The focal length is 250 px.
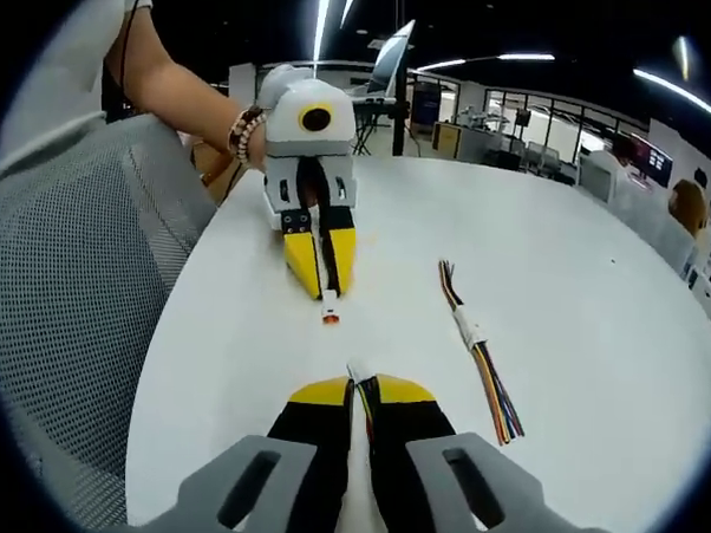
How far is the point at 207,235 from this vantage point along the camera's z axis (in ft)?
0.809

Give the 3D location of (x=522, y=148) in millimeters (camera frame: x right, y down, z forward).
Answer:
(3753, -2679, 4241)

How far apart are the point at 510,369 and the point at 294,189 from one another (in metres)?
0.210

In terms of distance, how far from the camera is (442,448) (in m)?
0.052

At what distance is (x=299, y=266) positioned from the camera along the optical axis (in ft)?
0.570

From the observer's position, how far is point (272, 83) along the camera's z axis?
16.1 centimetres

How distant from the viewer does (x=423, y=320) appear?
16.4 centimetres

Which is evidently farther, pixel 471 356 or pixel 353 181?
pixel 353 181

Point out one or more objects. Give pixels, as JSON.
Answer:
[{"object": "grey mesh chair", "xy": [65, 300]}]

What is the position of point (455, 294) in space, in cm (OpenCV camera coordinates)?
(7.6, 2.1, 17.9)

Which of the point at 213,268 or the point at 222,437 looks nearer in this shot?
the point at 222,437

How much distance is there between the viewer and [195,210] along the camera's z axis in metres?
0.266

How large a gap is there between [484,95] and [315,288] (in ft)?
24.487

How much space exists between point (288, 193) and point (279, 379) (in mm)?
143

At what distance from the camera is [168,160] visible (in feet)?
0.732

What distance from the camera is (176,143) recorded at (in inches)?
9.50

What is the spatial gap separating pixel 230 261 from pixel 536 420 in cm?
26.6

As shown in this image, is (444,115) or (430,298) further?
(444,115)
